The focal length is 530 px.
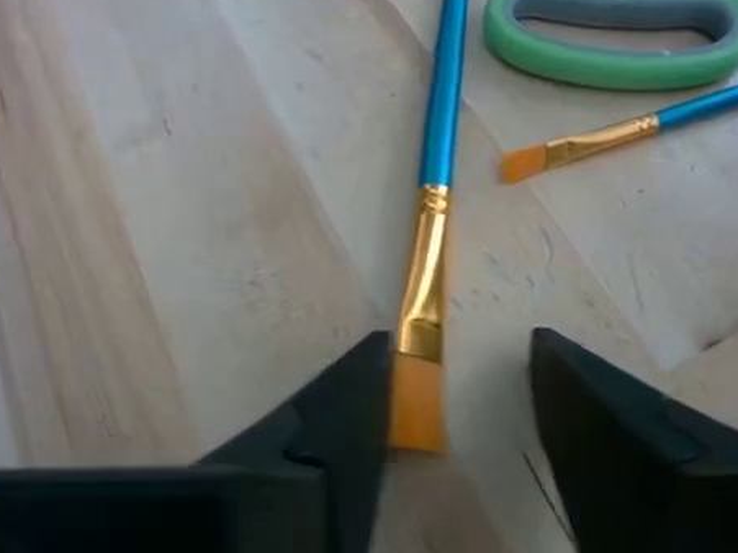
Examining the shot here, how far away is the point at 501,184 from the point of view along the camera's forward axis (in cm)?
11.7

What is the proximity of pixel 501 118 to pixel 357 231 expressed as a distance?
4.5 cm

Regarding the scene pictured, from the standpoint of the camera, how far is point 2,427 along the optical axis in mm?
107

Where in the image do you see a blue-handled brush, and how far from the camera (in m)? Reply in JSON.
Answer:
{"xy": [432, 126], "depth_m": 0.121}

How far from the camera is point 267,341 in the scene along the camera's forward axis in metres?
0.11

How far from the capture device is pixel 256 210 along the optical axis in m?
0.12

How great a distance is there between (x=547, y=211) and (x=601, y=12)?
0.209 feet

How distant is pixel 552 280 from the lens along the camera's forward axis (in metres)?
0.11

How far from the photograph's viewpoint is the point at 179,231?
0.12 m

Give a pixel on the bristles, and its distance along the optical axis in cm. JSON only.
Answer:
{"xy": [416, 408], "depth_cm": 9.8}

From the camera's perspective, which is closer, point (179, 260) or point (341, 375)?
point (341, 375)

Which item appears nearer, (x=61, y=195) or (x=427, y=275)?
(x=427, y=275)

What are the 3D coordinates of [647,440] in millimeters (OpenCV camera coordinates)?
(34, 20, 62)

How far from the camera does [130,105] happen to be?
0.448ft

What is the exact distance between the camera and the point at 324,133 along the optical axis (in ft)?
0.42

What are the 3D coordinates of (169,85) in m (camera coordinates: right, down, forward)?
(-0.050, -0.048, 0.138)

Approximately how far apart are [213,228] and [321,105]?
40 mm

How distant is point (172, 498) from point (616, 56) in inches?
5.10

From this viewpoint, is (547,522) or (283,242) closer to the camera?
(547,522)
